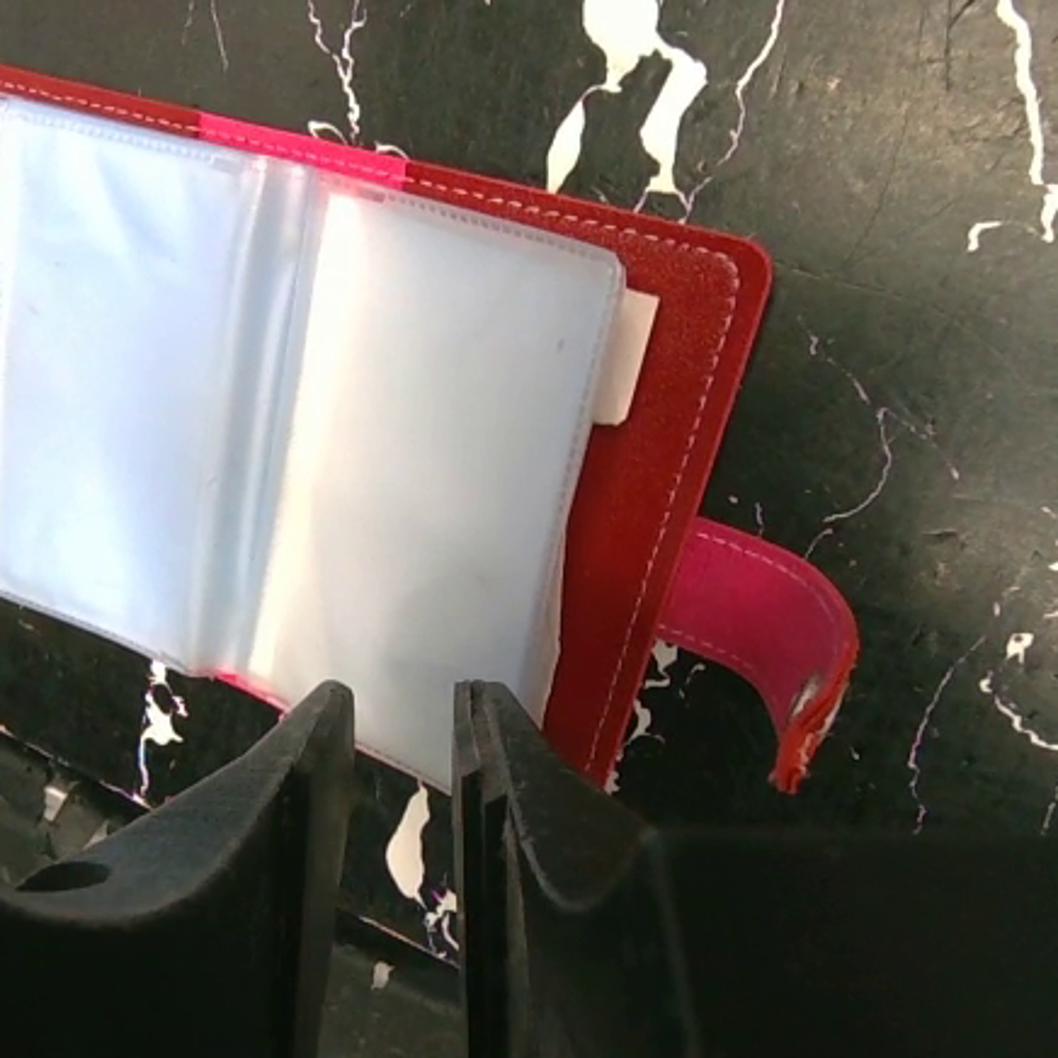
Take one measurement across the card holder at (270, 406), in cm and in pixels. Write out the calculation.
True size ≈ 9.4 cm
Edges: (187, 670), (310, 168)
Apparent size = √((310 - 187)² + (670 - 168)²) = 517 px
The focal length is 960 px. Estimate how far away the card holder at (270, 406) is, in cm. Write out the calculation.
Distance = focal length × true size / apparent size = 960 × 9.4 / 517 = 17.5 cm
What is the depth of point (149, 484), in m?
0.177
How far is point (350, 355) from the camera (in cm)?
15.7
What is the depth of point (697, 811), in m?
0.165
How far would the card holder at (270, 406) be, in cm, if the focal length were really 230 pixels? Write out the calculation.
Distance = focal length × true size / apparent size = 230 × 9.4 / 517 = 4.2 cm
